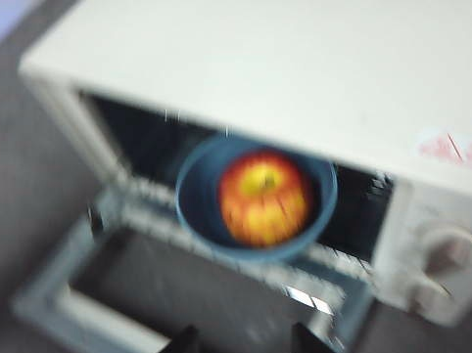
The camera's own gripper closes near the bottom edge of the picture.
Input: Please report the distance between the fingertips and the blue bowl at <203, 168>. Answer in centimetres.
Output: That's about 23.7 cm.
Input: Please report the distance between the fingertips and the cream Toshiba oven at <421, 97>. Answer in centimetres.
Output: That's about 19.2 cm.
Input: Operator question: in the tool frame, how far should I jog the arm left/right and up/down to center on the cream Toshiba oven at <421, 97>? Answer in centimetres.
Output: It's 10.0 cm right and 5.3 cm up.
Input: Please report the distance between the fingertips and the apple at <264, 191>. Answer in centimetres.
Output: That's about 19.9 cm.
